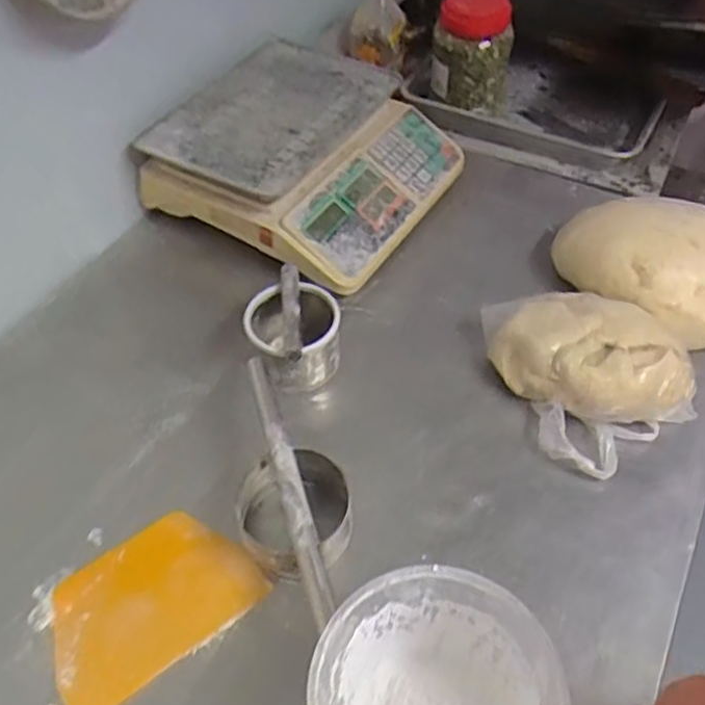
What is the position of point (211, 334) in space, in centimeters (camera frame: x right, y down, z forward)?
(-18.5, -2.4, 89.7)

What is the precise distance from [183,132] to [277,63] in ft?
0.773

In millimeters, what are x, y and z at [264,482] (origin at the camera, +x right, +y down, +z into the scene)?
(-88, 130, 684)

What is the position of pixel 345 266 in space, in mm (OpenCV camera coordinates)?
(-9, -111, 882)

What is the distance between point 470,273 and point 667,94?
2.147 feet

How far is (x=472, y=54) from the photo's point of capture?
1.177 m

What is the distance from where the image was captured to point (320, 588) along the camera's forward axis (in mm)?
564

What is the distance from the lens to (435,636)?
0.555 meters

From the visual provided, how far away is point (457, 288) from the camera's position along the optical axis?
0.940 meters

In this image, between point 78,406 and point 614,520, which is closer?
point 614,520

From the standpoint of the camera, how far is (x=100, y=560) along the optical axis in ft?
2.200

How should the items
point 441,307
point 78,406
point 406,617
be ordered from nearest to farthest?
point 406,617 → point 78,406 → point 441,307

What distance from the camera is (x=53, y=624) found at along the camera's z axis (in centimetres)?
63.8

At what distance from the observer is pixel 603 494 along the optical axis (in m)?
0.732

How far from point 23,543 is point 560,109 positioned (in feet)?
3.821

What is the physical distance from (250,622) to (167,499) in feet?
0.564

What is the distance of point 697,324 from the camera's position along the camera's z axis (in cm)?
83.4

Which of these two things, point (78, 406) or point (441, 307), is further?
point (441, 307)

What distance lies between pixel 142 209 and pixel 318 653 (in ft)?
2.473

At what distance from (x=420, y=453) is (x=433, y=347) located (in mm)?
149

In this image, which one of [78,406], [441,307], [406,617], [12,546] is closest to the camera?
[406,617]

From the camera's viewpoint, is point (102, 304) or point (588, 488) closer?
point (588, 488)

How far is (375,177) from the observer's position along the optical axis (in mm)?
986
